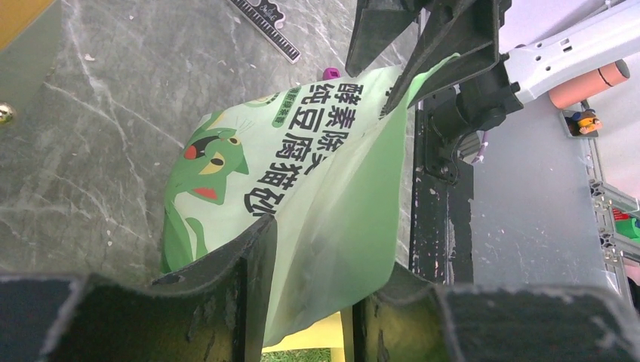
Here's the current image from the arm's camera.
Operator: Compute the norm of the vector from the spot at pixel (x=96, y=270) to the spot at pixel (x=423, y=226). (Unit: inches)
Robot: It's about 16 in.
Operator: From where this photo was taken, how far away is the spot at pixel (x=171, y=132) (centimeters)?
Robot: Roughly 37 cm from the viewpoint.
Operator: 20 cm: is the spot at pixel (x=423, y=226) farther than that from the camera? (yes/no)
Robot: Yes.
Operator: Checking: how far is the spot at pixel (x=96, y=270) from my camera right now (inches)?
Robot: Its depth is about 12 in.
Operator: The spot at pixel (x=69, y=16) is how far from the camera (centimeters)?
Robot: It's about 36 cm away.
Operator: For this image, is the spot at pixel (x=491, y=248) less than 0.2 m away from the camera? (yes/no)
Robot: No.
